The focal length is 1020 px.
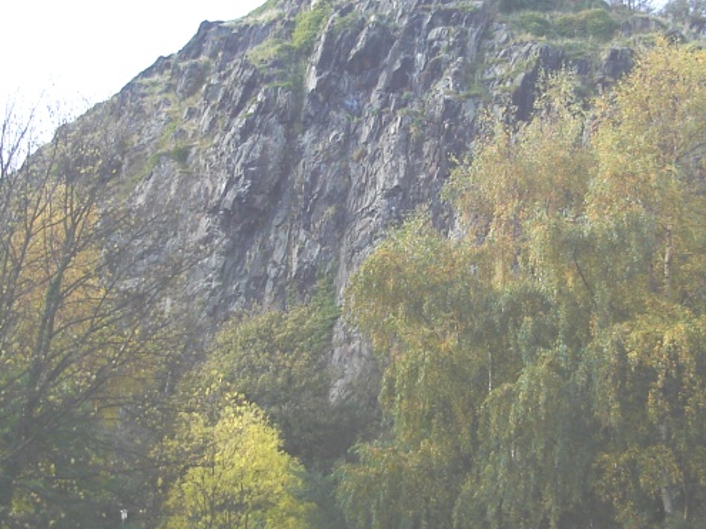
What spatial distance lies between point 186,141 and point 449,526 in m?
57.3

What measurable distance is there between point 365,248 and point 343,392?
12327 millimetres

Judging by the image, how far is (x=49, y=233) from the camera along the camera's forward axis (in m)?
23.8

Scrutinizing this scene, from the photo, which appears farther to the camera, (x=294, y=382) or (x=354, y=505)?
(x=294, y=382)

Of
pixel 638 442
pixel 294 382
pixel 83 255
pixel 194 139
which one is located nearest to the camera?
pixel 638 442

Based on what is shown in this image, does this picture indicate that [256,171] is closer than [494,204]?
No

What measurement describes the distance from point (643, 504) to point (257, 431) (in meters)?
11.5

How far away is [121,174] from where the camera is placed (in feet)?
79.3

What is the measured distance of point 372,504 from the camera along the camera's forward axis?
72.9 ft

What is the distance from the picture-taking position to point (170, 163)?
73169mm

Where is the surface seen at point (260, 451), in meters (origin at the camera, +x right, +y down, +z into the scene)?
(-2.56, 5.17, 28.28)

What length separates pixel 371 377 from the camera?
46.4 m

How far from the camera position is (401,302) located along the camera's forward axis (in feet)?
77.2

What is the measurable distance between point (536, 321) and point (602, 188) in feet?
11.0

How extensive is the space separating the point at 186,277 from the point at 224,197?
40.7 m

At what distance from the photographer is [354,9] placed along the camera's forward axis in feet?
246

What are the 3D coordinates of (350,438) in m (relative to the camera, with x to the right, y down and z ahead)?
(-0.12, 7.73, 45.28)

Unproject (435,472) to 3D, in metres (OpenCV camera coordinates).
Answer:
(1.82, 4.57, 22.28)

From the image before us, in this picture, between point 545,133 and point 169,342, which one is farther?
point 545,133

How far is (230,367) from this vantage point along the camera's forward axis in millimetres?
47182

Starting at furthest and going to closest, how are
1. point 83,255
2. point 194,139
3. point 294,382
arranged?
point 194,139, point 294,382, point 83,255

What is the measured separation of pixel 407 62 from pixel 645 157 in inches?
1854

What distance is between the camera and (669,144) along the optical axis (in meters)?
25.7
